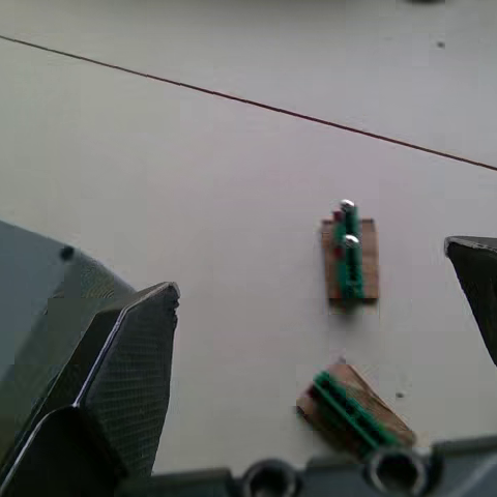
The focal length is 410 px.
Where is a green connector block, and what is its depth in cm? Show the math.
Pixel: (343, 411)
Opposite edges: (339, 429), (361, 406)
Size in the image = √((361 − 339)² + (429 − 406)²) = 32 px
Actual size ≈ 1.3 cm
Depth = focal length × actual size / size in the image = 410 × 1.3 / 32 = 16.7 cm
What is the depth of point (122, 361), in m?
0.071
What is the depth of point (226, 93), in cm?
26.4
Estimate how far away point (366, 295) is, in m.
0.192
